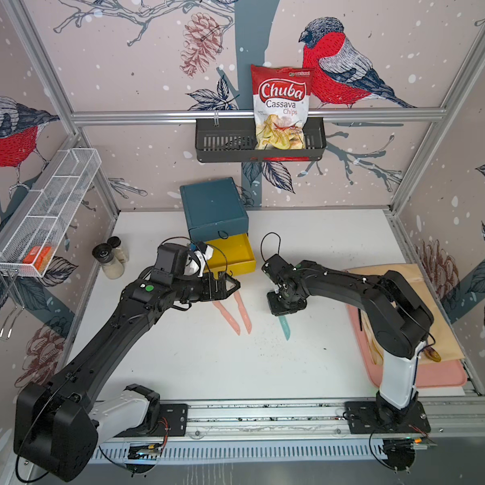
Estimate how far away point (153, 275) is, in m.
0.617
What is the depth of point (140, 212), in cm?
125.8
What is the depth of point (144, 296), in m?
0.552
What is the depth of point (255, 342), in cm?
88.0
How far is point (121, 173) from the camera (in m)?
1.150
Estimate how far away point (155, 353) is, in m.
0.857
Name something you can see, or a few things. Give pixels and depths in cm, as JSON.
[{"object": "black cap shaker bottle", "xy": [112, 268], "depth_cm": 98.5}]
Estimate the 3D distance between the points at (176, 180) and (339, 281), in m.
0.804
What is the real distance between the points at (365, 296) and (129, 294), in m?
0.432
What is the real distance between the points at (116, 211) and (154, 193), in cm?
18.8
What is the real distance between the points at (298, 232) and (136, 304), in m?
0.756
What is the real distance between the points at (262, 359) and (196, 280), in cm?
34.4
